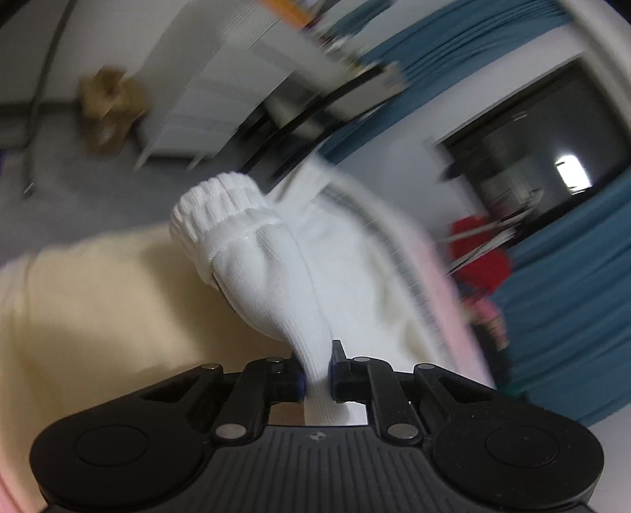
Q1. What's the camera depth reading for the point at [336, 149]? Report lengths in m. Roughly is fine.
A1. 2.1 m

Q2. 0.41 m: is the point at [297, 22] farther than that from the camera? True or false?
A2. True

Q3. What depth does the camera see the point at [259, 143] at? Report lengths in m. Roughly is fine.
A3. 1.9 m

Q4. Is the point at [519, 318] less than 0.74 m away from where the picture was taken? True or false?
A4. False

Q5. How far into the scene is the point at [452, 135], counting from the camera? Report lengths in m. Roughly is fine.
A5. 1.8 m

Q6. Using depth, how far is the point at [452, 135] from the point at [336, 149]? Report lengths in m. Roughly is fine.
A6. 0.9 m

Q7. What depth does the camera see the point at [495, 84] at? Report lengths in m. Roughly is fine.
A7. 1.5 m

